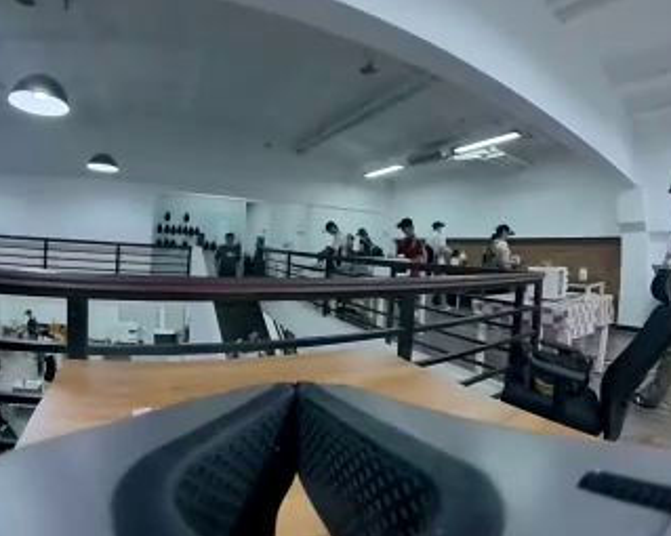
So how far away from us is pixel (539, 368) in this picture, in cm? 146.8cm
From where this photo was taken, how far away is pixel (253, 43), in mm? 3419mm
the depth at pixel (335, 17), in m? 1.304m
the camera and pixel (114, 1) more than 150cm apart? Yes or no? yes
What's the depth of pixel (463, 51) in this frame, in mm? 1660mm
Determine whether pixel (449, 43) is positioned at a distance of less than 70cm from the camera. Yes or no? no
